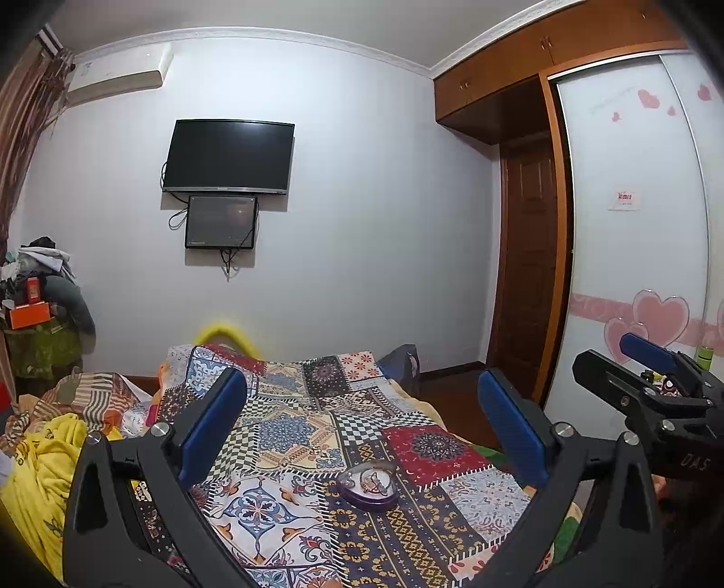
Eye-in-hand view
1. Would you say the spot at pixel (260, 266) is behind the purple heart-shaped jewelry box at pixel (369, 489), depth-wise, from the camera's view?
Yes.
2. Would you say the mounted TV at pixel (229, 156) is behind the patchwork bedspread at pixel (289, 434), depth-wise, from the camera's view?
Yes.
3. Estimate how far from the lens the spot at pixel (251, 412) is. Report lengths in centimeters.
About 61.4 centimeters.
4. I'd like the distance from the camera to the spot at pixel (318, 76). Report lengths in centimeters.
About 141.0 centimeters.
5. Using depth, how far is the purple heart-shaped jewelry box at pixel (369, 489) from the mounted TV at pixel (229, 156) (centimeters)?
About 155.6 centimeters.
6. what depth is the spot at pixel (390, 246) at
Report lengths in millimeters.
About 1782 millimeters.
